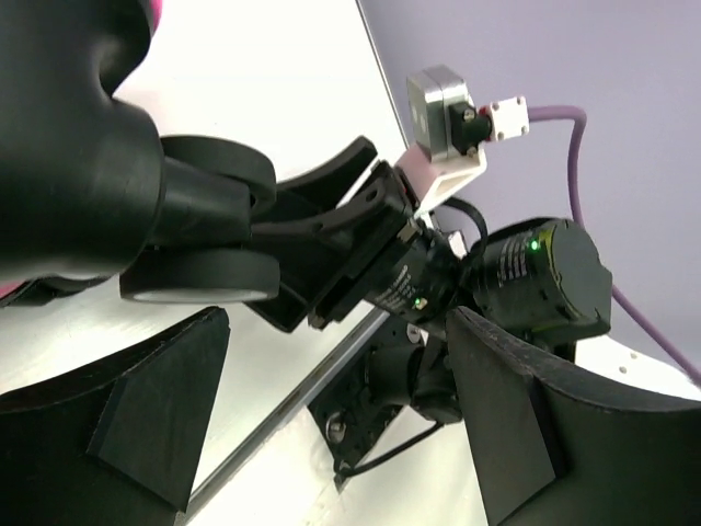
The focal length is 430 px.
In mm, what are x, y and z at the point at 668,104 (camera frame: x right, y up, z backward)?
(349, 172, -465)

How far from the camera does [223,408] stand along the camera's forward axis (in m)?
0.338

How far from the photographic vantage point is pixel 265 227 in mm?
229

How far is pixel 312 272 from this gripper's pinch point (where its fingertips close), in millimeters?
94

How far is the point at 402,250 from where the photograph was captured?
236mm

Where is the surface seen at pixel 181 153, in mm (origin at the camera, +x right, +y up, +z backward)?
(-53, 33, -133)

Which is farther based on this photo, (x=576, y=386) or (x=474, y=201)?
(x=474, y=201)

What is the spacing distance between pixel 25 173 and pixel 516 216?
0.616 meters

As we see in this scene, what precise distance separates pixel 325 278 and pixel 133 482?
0.527 feet

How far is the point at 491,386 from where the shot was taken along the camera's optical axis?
4.26 inches

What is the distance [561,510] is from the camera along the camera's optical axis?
0.245ft

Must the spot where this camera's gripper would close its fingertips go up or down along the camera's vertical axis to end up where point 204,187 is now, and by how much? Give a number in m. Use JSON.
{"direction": "up", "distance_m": 0.038}

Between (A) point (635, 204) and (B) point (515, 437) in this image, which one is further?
(A) point (635, 204)

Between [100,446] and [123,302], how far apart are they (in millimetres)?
238

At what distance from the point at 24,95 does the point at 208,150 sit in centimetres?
6.2

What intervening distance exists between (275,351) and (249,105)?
0.225 meters

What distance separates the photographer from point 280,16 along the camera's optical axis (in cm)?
44.2

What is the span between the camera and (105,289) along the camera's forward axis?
0.282 metres

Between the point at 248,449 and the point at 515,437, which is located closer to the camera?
the point at 515,437

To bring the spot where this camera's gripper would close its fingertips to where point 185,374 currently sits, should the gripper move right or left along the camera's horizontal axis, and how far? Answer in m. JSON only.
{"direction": "left", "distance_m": 0.039}

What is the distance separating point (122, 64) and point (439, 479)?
594 millimetres

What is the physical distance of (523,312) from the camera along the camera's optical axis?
9.43 inches

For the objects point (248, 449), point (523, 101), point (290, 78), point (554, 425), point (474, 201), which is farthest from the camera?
point (474, 201)

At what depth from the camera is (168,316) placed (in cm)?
31.2

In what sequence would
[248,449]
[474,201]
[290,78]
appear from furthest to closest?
[474,201] → [290,78] → [248,449]

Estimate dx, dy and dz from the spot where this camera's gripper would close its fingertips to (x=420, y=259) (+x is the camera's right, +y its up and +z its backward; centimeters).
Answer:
(4.7, 1.8, -10.4)

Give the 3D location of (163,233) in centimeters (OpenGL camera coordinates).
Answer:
(-5.3, 0.8, -12.0)
